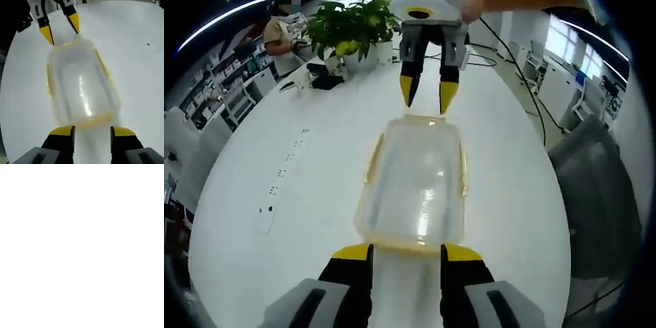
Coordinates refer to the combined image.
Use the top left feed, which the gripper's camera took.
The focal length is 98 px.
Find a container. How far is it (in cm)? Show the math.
Position in the image: (80, 89)
Opposite edges: (50, 96), (108, 72)
Span in pixels = √((108 - 50)² + (96 - 72)²) = 63 px
True span ≈ 16.0 cm
Depth = focal length · true span / span in pixels = 98 · 16.0 / 63 = 24.9 cm
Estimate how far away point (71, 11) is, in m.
0.16
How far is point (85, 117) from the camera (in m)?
0.20
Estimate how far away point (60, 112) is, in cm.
21.3
